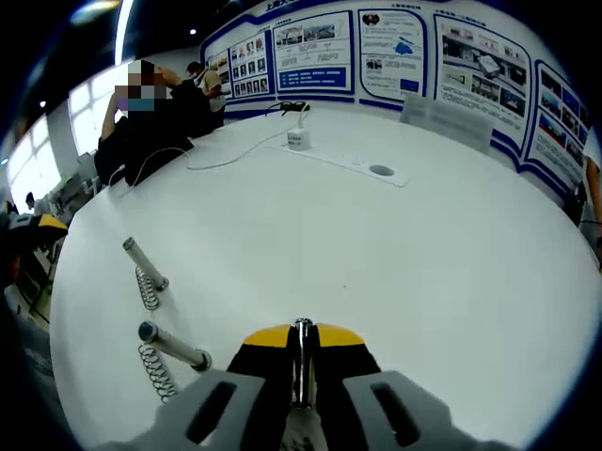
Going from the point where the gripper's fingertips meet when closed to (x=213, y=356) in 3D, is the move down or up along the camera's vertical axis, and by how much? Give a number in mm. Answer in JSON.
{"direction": "down", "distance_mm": 22}

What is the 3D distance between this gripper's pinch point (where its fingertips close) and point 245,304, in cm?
4.9

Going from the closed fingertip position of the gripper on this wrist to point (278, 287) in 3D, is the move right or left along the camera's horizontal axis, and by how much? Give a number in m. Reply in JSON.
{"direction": "left", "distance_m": 0.024}

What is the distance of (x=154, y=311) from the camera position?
12.5 centimetres

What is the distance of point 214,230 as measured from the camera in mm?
200

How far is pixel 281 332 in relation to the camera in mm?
98

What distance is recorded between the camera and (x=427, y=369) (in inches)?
3.46

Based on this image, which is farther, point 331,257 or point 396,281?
point 331,257

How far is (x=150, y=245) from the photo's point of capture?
186 millimetres

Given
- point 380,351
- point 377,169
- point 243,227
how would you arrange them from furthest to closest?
point 377,169 → point 243,227 → point 380,351

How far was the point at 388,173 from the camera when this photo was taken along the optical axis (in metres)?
0.286

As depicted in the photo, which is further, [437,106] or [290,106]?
[290,106]

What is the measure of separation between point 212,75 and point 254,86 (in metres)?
1.184

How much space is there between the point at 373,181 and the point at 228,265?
0.721 ft

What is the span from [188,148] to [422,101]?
3.044 feet

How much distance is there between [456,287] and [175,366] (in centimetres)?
23.4

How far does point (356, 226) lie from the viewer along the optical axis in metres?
0.194

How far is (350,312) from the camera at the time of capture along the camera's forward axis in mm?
129

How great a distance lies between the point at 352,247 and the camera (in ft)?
0.571

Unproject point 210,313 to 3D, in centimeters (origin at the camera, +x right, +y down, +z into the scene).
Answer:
(-7.2, 6.2, 12.9)

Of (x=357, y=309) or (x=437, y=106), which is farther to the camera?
(x=437, y=106)

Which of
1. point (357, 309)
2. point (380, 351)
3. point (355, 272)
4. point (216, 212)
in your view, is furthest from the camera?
point (216, 212)

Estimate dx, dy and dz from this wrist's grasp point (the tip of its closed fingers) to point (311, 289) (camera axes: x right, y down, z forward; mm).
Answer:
(1, -19, 19)

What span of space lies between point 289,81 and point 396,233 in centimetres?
273.4

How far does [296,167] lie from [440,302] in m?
0.269

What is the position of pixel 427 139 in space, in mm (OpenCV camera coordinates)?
(397, -300, 497)

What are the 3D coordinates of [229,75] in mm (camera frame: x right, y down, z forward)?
(-1361, -2836, 2539)
